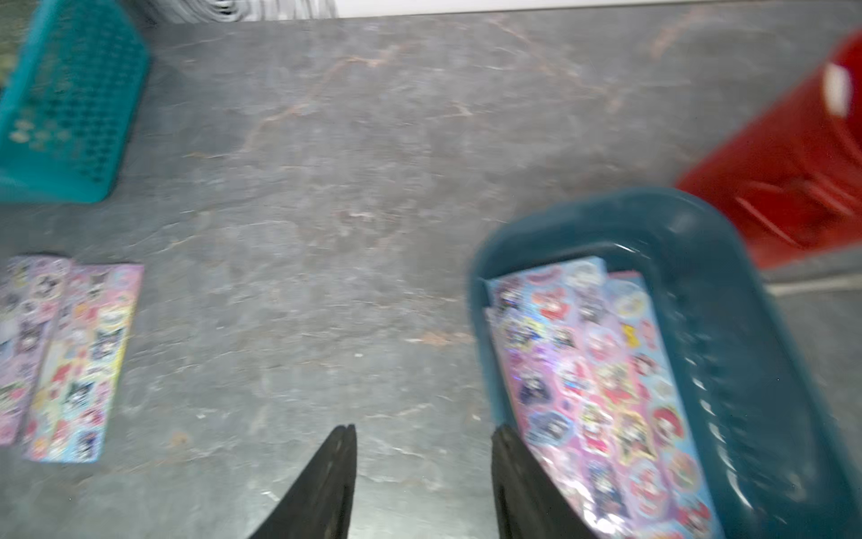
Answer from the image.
does the basket at pixel (73, 90) fall within 1000 millimeters of gripper tips
1: No 2: Yes
Answer: 2: Yes
Operator here: in the gripper camera, should I jog up or down to aim at the dark teal storage box at pixel (779, 472)?
1: up 2: down
Answer: 2: down
Tell me whether the dark teal storage box at pixel (779, 472) is left or right of the end effector.
1: left 2: right
Answer: 2: right
Quick check: fingertips to the dark teal storage box at pixel (779, 472), along the approach axis, how far?
1: 61 millimeters 2: 41 millimeters 3: 89 millimeters
Answer: 2: 41 millimeters
